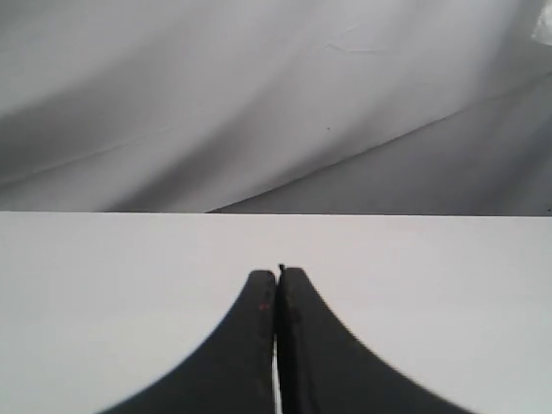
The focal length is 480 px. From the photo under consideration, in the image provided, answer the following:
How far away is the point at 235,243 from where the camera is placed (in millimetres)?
628

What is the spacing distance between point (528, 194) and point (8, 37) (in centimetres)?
109.7

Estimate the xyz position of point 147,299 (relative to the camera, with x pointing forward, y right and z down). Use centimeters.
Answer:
(50.7, -13.4, 9.7)

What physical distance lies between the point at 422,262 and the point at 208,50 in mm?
538

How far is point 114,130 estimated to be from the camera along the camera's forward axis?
2.971 ft

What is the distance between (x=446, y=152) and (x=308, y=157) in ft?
0.996

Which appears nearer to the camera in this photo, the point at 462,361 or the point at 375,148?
the point at 462,361

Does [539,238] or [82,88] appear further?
[82,88]

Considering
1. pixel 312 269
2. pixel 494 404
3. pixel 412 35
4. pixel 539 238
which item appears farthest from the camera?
pixel 412 35

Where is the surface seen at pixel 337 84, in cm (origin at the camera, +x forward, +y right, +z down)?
(94.0, 12.2, -24.2)

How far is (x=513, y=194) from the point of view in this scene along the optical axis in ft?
3.618

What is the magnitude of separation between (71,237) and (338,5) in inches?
23.78

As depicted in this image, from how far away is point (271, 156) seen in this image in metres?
0.990

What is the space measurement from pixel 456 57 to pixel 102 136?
27.64 inches

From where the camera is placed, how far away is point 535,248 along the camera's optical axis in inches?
25.25

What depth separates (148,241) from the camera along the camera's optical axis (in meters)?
0.627

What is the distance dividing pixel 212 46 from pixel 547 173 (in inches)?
30.99

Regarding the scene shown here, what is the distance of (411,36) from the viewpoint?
91.2 centimetres

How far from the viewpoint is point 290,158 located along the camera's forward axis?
99.9cm

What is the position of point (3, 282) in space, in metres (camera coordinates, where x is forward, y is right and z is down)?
(0.530, -0.298, 0.082)

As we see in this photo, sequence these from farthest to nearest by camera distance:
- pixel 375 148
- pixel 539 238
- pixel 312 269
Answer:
pixel 375 148 → pixel 539 238 → pixel 312 269

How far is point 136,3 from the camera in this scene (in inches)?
31.81

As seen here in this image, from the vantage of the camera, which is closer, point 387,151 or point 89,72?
point 89,72
